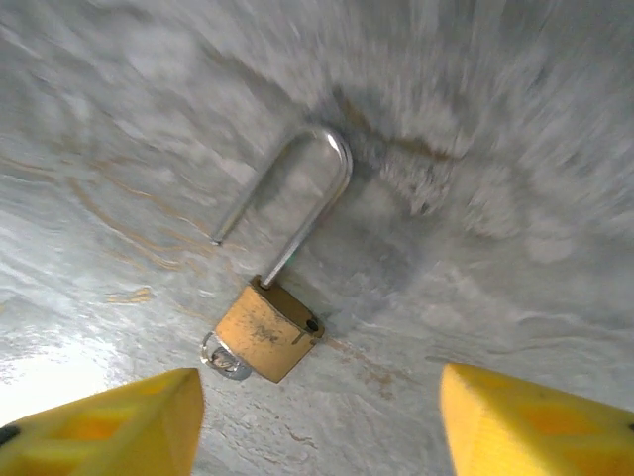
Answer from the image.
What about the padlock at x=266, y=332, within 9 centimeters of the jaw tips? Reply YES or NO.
YES
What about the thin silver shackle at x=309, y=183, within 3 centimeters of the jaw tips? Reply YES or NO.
NO
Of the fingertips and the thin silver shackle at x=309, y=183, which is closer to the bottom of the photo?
the fingertips
